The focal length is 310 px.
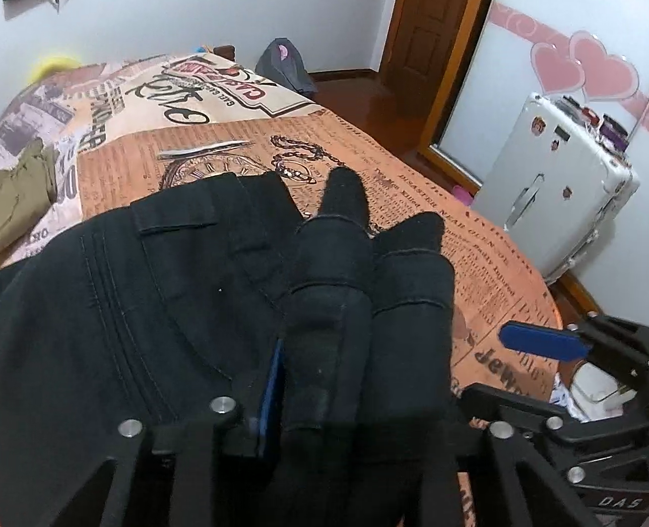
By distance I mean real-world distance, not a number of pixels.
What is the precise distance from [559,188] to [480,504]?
0.867 metres

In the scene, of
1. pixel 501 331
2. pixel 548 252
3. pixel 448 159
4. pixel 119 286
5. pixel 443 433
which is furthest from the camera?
pixel 448 159

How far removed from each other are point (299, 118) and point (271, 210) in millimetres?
330

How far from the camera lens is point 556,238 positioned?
0.675 meters

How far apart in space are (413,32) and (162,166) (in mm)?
2169

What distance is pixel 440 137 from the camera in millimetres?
1309

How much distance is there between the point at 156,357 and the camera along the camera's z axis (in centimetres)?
11.7

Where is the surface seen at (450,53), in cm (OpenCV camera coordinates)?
(80.7, -134.1, 151.6)

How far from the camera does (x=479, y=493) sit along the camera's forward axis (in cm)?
5.5

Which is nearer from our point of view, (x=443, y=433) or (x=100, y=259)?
(x=443, y=433)

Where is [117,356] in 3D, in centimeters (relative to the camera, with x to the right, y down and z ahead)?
(-9.1, 4.1, 11.0)

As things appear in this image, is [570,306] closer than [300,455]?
No

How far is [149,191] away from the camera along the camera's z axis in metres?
0.268

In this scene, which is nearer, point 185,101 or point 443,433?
point 443,433

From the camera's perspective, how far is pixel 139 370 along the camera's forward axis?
111mm

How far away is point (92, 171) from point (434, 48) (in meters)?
2.117

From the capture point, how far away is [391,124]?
1.632m

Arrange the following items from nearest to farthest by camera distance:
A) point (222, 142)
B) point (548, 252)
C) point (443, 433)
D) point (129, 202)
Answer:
1. point (443, 433)
2. point (129, 202)
3. point (222, 142)
4. point (548, 252)

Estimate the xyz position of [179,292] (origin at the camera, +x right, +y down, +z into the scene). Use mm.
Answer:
(-68, 13, 135)

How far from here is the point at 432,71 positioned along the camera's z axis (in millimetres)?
1689

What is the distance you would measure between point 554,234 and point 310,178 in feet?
2.389

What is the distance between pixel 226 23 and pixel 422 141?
3.990 feet

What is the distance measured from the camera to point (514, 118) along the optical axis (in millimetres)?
964
